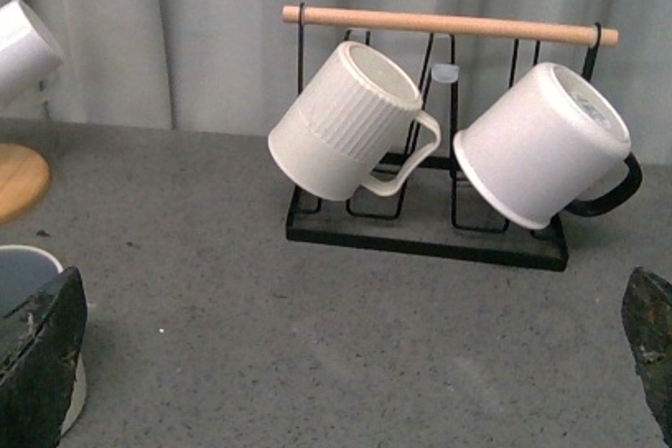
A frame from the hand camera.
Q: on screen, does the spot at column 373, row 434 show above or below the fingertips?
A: below
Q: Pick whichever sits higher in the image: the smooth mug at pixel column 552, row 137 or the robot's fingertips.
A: the smooth mug at pixel column 552, row 137
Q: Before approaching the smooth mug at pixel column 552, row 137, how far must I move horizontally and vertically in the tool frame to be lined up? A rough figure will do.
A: 17 cm right / 15 cm down
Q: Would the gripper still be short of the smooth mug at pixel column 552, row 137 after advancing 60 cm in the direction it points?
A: nope
